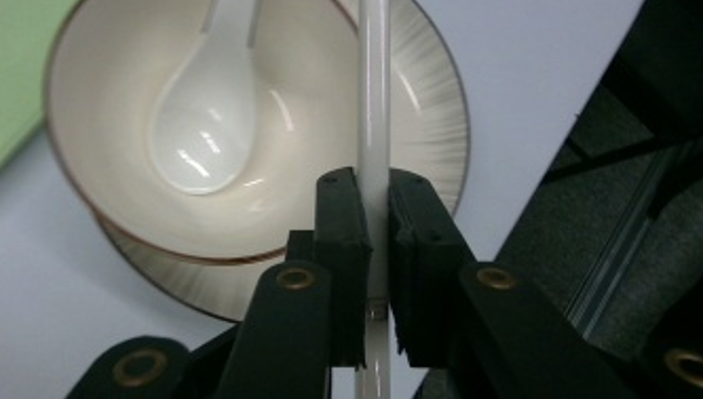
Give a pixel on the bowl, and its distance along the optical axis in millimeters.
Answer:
(110, 64), 166 millimeters

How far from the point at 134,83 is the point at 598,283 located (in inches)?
41.75

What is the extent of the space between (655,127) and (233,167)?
0.687m

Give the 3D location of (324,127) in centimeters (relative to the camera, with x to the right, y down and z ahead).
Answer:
(-1.3, -3.3, 21.0)

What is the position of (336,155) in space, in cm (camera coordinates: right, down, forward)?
(-0.7, -2.0, 20.6)

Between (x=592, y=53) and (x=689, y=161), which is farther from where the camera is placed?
(x=689, y=161)

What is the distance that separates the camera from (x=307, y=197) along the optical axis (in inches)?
8.23

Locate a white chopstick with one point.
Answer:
[374,53]

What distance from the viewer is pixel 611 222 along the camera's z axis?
1.030 metres

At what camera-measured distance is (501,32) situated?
0.279 metres

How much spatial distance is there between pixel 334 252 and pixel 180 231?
0.425 feet

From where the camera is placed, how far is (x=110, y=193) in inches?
6.33

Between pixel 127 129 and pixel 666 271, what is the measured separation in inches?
47.13

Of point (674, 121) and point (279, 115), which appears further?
point (674, 121)

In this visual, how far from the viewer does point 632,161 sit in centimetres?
105.7

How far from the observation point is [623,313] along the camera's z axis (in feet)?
3.354

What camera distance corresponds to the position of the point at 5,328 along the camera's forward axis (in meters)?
0.194

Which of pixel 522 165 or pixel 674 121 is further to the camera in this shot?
pixel 674 121

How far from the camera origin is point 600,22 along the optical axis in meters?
0.303
